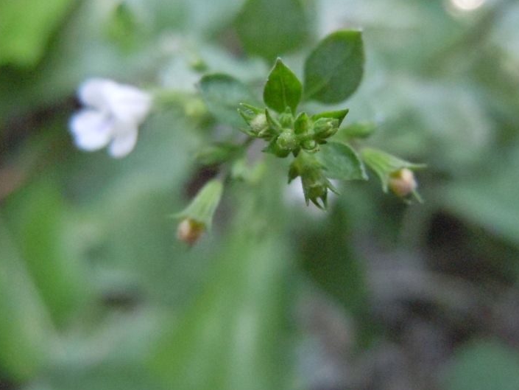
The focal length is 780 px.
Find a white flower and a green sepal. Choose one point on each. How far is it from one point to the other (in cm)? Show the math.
White flower: pixel (110, 116), depth: about 9.8 cm
Green sepal: pixel (386, 164), depth: about 8.3 cm
Offset in the image plane: about 3.3 cm
Depth offset = 9.8 - 8.3 = 1.5 cm
Straight-line distance = sqrt(offset in the image plane^2 + depth offset^2) = sqrt(3.3^2 + 1.5^2) = 3.6 cm
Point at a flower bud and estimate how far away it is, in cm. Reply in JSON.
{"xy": [199, 212], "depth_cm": 8.3}
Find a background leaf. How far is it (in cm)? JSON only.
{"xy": [9, 9], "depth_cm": 14.0}
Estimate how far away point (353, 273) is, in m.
0.132
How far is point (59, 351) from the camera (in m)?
0.139
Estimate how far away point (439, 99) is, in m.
0.132
